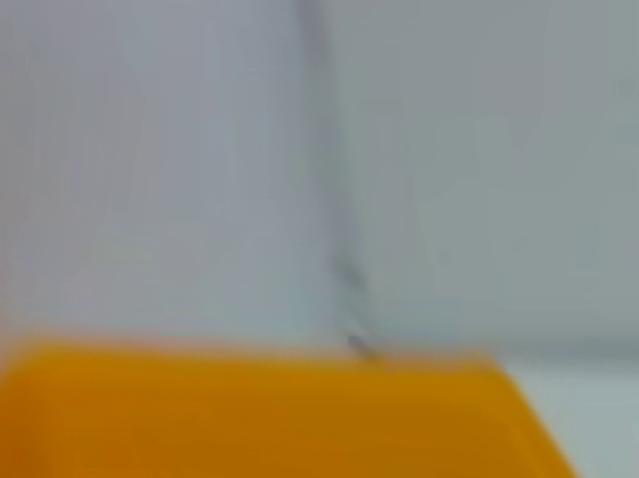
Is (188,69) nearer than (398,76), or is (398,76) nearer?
(188,69)

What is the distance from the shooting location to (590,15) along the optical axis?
719mm

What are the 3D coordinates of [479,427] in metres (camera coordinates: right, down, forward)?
(0.050, 0.059, 0.453)

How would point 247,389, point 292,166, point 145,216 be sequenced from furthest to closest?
1. point 292,166
2. point 145,216
3. point 247,389

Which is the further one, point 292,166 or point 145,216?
point 292,166

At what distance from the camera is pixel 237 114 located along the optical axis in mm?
699

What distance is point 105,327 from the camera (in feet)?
1.931

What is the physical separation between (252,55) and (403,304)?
0.597 feet

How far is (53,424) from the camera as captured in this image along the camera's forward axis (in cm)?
51.5

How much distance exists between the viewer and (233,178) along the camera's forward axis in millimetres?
694

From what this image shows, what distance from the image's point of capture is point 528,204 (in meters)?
0.765

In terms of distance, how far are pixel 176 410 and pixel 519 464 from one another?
12.1 cm

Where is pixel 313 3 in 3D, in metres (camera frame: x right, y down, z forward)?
(-0.003, -0.123, 0.767)

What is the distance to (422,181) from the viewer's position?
78.3 cm

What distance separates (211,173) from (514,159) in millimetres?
175

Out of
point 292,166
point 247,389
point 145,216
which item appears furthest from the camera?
point 292,166

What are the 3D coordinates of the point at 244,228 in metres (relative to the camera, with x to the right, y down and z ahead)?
(-0.036, -0.005, 0.706)

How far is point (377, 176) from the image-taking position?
31.21 inches

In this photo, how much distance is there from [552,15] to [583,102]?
4.7 centimetres

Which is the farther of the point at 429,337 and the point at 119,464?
the point at 429,337

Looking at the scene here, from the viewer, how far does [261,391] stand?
18.84 inches

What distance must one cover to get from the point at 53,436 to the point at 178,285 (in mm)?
143

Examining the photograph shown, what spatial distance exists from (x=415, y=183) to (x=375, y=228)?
0.123 ft
